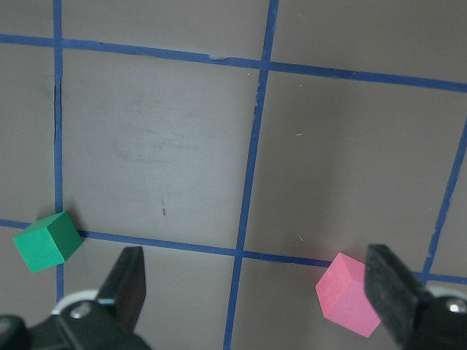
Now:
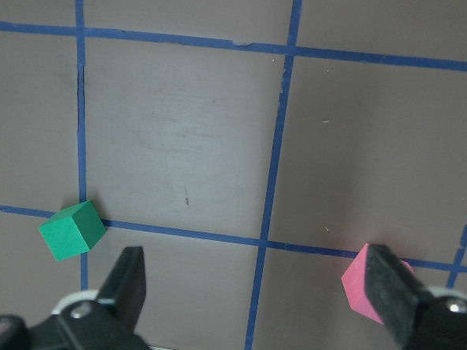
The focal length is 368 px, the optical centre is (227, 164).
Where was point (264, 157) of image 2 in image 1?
[240, 168]
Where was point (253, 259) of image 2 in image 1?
[230, 269]
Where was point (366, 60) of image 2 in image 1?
[337, 75]
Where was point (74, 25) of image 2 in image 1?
[51, 36]
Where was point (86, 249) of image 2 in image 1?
[62, 261]
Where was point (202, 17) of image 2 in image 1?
[179, 32]
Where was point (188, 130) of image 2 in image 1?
[165, 142]
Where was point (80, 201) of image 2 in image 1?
[56, 212]
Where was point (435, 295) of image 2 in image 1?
on the gripper
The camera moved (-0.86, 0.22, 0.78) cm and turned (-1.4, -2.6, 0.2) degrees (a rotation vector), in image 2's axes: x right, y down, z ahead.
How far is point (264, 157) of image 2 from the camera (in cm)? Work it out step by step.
Same point in image 1: (240, 168)
Lens distortion: small
Without the rotation = (240, 168) rotated by (1.4, 2.6, -0.2) degrees = (257, 159)
Disparity in x = 257 - 264 = -7 px, too small to triangulate
Depth ≈ 43.8 cm
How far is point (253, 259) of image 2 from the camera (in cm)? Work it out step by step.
Same point in image 1: (230, 269)
Lens distortion: small
Without the rotation = (230, 269) rotated by (1.4, 2.6, -0.2) degrees = (247, 259)
Disparity in x = 247 - 253 = -6 px, too small to triangulate
Depth ≈ 47.8 cm
